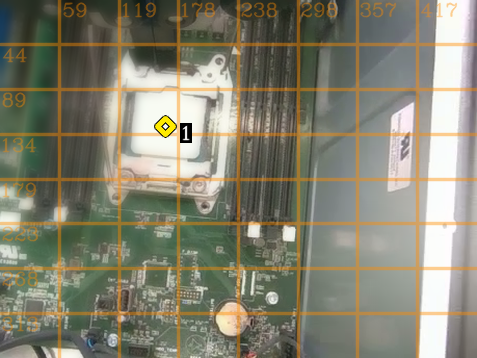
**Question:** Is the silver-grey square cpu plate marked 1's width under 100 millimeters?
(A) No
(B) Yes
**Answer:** B

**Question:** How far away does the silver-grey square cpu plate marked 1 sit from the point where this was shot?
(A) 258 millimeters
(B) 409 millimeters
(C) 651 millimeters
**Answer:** A

